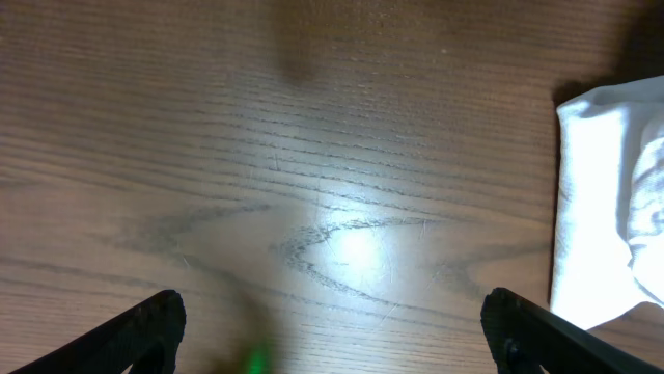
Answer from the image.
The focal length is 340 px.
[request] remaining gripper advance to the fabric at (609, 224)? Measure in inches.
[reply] 4.2 in
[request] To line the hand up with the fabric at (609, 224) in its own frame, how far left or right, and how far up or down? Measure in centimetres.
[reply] 17.2 cm to the right / 4.0 cm down
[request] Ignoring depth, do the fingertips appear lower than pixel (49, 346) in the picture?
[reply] no
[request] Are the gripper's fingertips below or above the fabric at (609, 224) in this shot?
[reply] below
